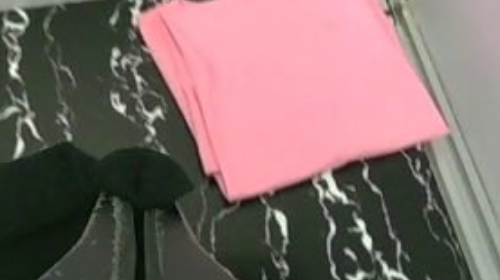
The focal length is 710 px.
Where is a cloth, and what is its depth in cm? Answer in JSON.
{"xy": [291, 76], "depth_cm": 68.8}
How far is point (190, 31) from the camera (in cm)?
72.1
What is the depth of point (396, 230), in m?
0.622
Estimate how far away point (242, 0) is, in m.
0.739
